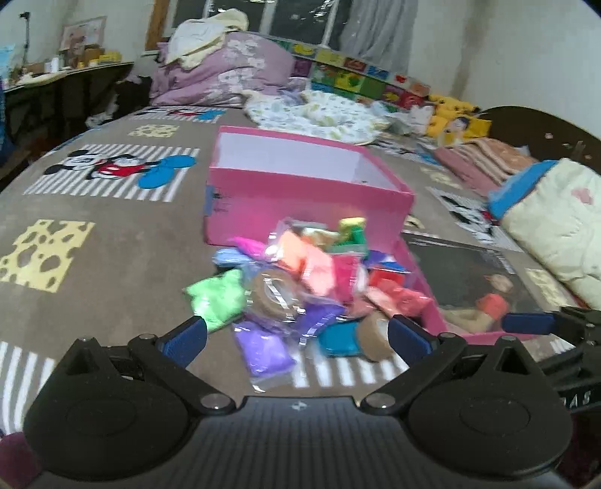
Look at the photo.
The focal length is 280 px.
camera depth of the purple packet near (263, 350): 238 mm.
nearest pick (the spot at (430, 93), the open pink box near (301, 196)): The open pink box near (301, 196).
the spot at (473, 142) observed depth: 1098 mm.
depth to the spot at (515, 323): 189 mm.
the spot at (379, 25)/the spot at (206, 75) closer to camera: The spot at (206, 75).
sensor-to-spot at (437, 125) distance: 1617 mm.
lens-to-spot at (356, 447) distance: 45 mm.
